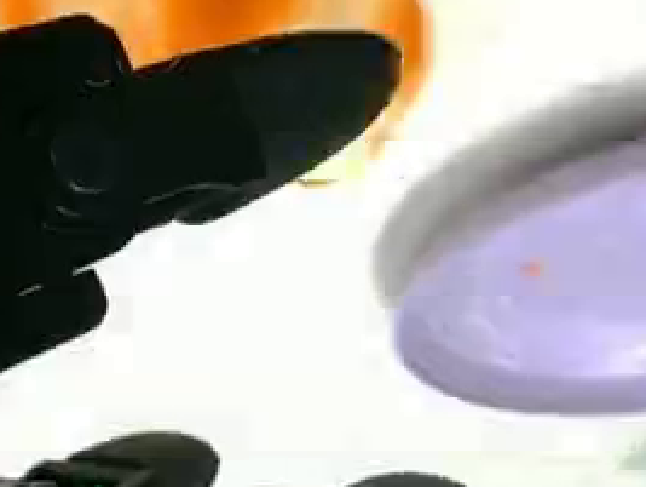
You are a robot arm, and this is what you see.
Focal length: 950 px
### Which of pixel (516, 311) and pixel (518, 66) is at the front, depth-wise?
Pixel (518, 66)

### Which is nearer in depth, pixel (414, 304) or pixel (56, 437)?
Pixel (414, 304)

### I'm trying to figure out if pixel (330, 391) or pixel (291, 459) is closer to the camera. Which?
Pixel (330, 391)

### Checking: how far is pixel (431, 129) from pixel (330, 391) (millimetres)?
200 mm

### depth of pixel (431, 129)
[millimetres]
288 mm

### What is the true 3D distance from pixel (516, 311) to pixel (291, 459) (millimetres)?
211 mm

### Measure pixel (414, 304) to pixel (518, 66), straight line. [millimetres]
109 mm

